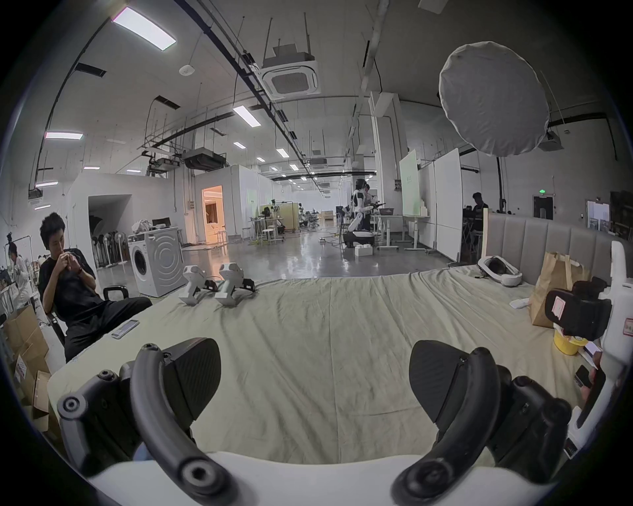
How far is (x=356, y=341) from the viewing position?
485 mm

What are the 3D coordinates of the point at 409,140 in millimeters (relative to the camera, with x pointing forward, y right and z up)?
(5434, 3358, 4113)

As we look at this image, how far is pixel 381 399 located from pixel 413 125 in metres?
7.86

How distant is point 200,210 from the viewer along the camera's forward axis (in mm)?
6491

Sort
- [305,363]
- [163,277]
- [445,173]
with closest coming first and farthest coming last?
1. [305,363]
2. [163,277]
3. [445,173]

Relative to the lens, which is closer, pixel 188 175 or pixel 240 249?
pixel 240 249

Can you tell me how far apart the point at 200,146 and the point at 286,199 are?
160.52 inches

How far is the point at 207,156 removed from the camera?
535.8 centimetres

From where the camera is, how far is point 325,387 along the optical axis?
0.33m

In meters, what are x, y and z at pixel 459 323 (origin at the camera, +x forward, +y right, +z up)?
(0.466, 0.466, -0.228)

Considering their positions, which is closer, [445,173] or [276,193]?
[445,173]

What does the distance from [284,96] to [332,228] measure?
463.0 centimetres

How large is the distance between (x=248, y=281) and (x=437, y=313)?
832mm

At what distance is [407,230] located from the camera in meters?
5.02

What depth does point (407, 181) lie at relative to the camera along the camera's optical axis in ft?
12.60

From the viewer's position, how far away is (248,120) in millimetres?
3804

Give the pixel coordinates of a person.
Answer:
(68, 292)

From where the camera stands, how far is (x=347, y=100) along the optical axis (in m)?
4.92
